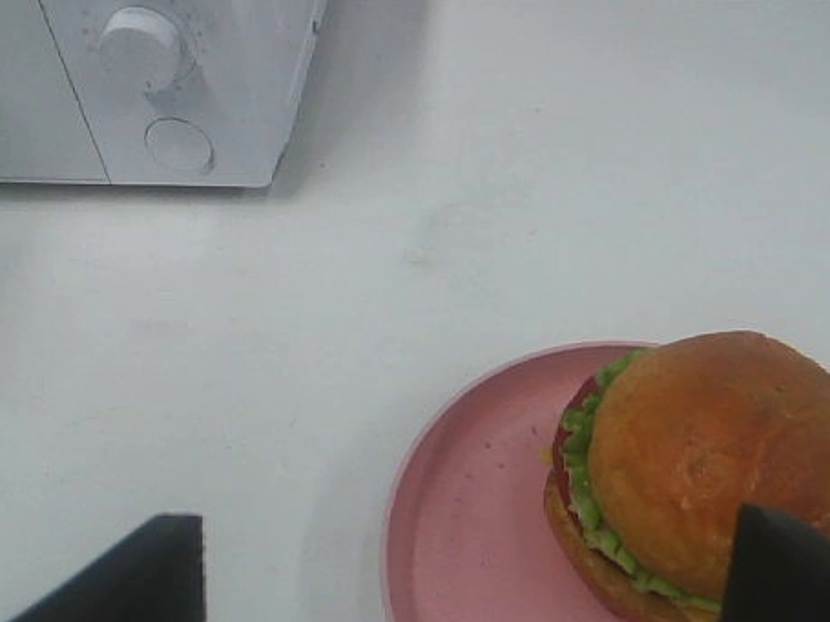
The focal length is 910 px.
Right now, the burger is 201 mm from the gripper tips.
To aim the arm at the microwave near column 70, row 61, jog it 190 mm left and 39 mm up.
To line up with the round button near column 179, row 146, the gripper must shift left.
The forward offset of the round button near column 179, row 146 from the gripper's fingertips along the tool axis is 404 mm.
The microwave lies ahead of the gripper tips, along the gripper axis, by 383 mm.
